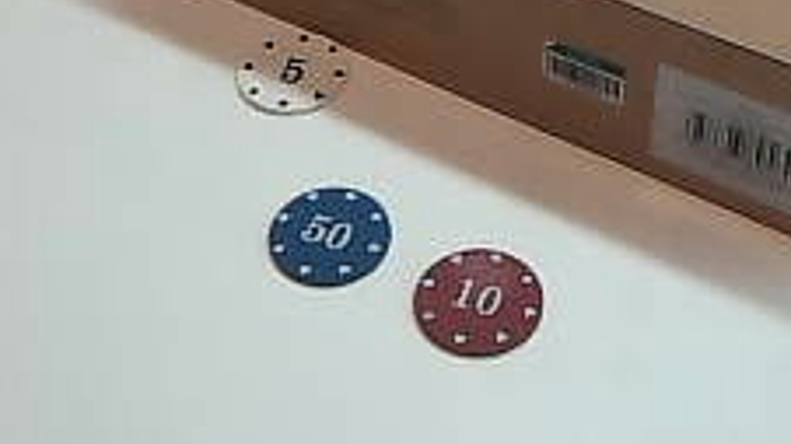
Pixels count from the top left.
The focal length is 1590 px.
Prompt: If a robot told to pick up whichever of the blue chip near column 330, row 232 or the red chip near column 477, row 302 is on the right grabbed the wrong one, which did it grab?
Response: The blue chip.

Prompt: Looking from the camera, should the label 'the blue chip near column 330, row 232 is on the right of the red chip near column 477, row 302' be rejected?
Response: Yes.

